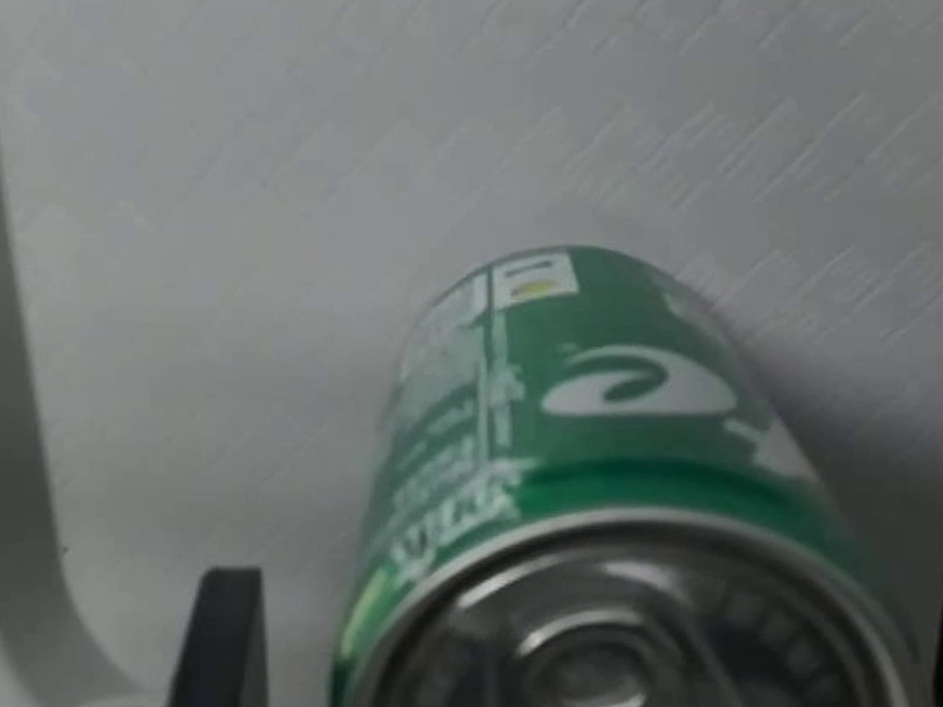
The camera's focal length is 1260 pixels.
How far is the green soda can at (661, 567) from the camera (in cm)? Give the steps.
Real size ≈ 4.6 cm
Edge pixels: (357, 578), (862, 560)
Size in pixels = √((862 - 357)² + (578 - 560)²) = 505 px
Distance = focal length × real size / size in pixels = 1260 × 4.6 / 505 = 11.5 cm
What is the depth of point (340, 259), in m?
0.205
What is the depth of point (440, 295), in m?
0.201
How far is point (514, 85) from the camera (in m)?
0.193
